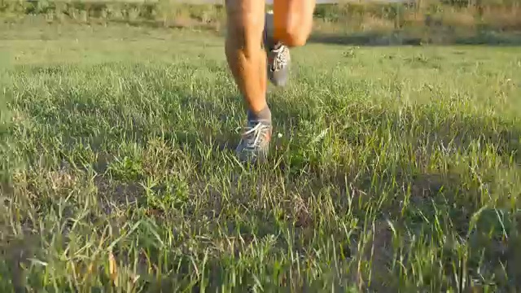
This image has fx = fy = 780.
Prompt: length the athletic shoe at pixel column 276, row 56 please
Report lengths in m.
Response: 0.270 metres

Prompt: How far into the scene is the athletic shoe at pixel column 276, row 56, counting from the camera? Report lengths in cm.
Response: 278.3 centimetres

